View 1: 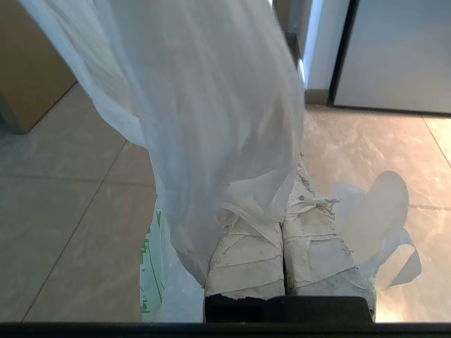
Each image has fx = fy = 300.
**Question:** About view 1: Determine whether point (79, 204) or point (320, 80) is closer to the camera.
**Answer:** Point (79, 204).

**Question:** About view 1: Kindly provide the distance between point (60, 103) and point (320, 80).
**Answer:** 1.14 m.

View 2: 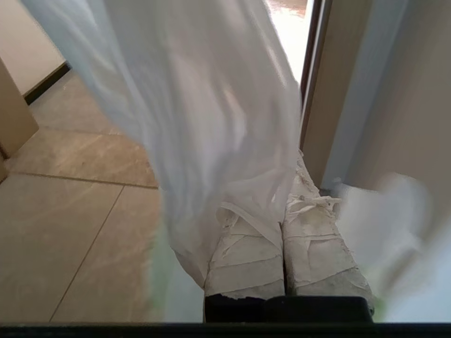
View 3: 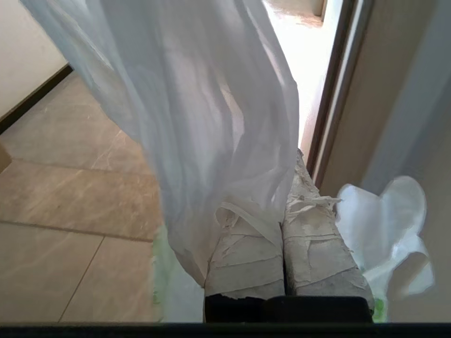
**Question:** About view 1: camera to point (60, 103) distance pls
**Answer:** 1.38 m.

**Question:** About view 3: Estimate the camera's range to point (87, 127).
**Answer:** 1.25 m.

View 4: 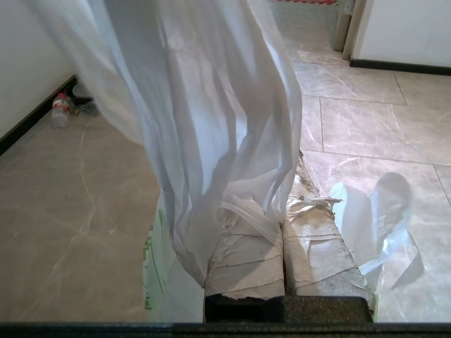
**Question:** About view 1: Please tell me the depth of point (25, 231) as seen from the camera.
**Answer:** 0.89 m.

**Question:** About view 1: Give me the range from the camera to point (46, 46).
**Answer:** 1.27 m.

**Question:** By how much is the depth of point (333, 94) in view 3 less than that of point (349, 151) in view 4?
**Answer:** 0.63 m.

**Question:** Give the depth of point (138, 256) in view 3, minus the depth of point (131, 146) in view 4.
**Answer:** -0.34 m.

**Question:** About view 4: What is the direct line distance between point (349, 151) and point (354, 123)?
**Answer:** 0.21 m.

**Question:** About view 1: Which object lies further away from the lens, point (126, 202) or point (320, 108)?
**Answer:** Point (320, 108).

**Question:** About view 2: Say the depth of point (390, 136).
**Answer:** 0.56 m.

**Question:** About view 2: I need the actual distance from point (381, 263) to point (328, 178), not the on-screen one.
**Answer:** 0.34 m.

